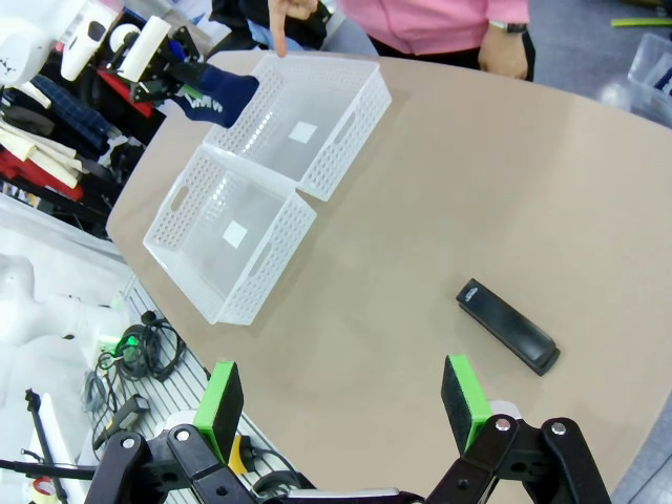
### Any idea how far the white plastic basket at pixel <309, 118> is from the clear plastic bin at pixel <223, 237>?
25.5cm.

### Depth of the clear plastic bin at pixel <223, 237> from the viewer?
63.9cm.

